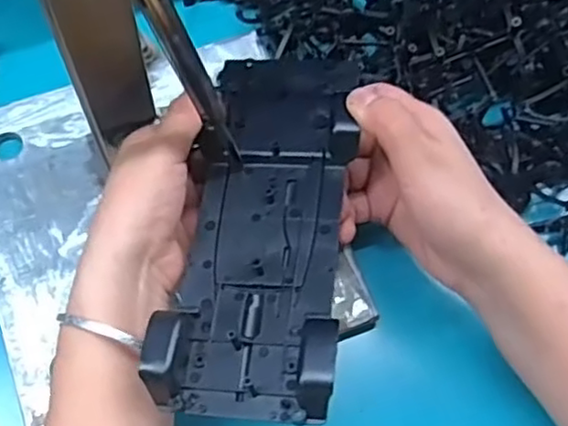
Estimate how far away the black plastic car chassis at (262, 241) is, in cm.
30.7
